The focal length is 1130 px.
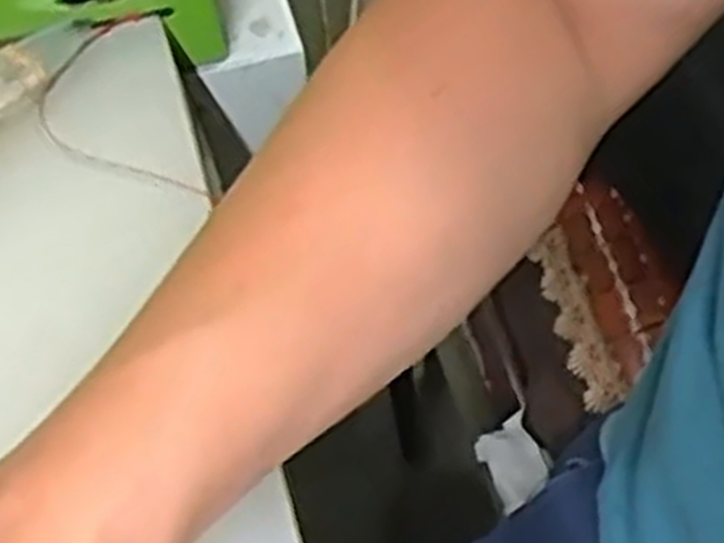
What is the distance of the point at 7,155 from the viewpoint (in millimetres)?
431

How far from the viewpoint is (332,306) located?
31.3cm

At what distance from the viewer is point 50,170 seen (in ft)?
1.401

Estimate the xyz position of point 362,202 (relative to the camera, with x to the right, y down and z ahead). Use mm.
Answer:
(1, -19, 322)

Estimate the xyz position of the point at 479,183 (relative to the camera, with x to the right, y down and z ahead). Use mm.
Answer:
(36, -26, 339)

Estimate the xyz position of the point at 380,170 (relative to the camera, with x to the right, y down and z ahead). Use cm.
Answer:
(0.6, -2.8, 32.4)

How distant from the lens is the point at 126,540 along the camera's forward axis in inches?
10.59

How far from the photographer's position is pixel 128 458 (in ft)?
0.906

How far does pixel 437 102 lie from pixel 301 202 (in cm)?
5.0

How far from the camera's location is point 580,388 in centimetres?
64.1

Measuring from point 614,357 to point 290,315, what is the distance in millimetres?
374

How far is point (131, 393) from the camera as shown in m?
0.287

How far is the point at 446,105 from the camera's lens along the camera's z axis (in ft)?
1.093

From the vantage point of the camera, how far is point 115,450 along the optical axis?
27.7 centimetres
